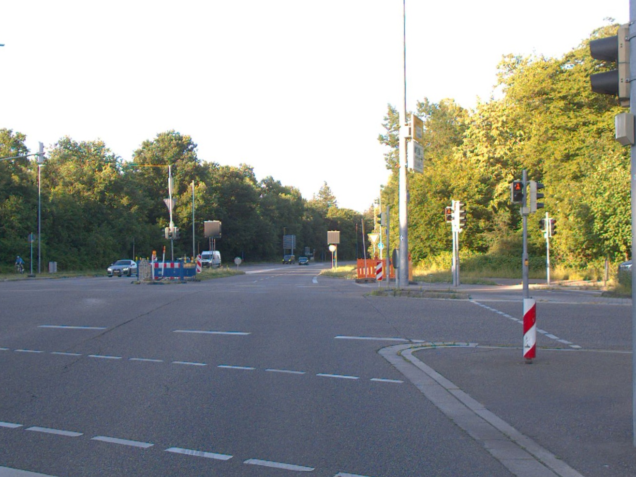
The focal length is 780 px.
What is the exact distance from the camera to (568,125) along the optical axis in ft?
170

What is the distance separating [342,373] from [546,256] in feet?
135

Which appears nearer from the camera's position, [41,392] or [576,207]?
[41,392]

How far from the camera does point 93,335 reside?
13641 mm

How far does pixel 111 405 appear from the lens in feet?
24.8

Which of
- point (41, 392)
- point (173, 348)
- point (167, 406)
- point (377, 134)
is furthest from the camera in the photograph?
point (377, 134)

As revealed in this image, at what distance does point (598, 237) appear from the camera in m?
44.7

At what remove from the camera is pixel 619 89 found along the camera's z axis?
21.1 ft

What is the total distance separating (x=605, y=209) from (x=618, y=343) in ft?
106

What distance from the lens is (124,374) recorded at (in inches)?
364

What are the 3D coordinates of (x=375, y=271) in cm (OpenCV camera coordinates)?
(242, 134, 3318)

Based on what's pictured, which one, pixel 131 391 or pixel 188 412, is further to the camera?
pixel 131 391

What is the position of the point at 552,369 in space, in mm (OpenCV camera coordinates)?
(2896, 1549, 9775)

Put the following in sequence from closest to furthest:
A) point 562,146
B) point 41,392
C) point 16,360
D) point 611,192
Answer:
1. point 41,392
2. point 16,360
3. point 611,192
4. point 562,146

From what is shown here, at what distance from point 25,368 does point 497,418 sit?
5.90m

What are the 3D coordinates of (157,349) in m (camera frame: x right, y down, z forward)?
(-2.42, 1.58, 11.65)

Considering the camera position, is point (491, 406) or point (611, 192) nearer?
point (491, 406)

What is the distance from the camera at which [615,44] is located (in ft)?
21.0

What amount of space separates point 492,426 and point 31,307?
51.9 feet

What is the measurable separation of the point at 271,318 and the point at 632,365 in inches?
321

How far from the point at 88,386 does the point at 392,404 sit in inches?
133

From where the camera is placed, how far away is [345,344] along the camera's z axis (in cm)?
1219

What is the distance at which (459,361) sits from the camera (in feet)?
34.5
